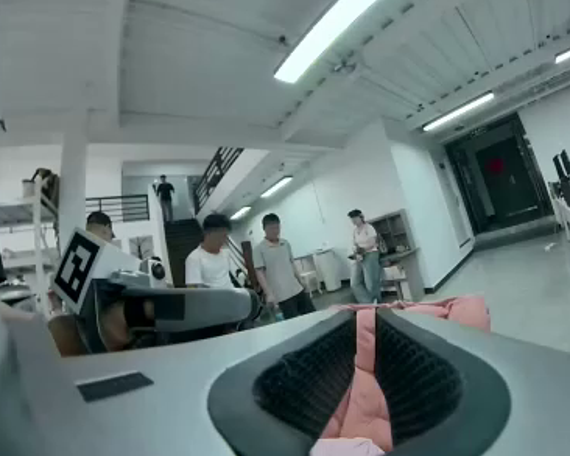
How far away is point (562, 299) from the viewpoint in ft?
3.71

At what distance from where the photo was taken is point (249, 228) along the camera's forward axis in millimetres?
6564

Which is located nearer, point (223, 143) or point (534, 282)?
point (534, 282)

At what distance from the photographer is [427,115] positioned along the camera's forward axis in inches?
127.63

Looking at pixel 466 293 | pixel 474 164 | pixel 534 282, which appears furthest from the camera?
pixel 474 164

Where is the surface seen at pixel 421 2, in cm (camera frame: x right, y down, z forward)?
(103.7, -200.2, 125.4)

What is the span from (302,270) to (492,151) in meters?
5.09

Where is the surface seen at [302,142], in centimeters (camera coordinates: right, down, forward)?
(23.9, -134.6, 359.5)

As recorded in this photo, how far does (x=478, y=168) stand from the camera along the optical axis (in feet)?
13.45

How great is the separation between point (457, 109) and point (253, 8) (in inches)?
119.43

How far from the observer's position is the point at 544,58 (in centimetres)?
139.5

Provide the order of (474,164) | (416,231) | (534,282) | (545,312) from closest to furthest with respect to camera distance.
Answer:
1. (545,312)
2. (534,282)
3. (416,231)
4. (474,164)

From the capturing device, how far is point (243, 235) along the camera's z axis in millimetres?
6669

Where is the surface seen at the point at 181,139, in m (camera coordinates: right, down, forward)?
(-1.293, -1.017, 2.787)

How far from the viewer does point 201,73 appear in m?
2.11

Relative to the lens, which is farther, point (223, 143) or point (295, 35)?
point (223, 143)

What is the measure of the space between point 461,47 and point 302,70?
209.6 centimetres

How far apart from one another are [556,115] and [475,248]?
11.381 ft

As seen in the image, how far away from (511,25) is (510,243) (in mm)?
4307

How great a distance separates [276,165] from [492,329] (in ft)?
14.90

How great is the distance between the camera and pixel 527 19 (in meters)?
1.06

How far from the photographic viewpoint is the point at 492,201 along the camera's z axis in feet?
12.99

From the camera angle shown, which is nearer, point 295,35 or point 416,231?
point 295,35
